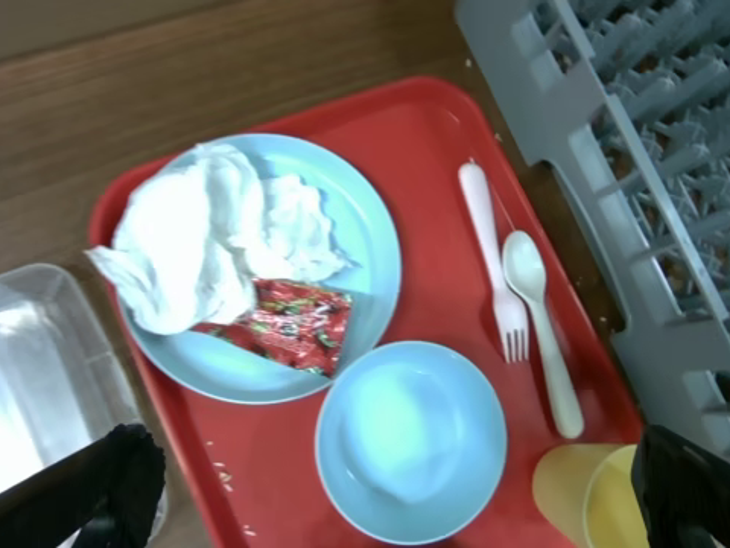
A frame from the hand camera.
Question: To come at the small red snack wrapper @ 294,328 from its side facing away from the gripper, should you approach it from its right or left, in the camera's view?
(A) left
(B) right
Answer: A

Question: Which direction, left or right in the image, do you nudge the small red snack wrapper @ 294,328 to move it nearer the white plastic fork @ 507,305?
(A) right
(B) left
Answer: A

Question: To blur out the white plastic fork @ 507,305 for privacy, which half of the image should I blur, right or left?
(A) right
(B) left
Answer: A

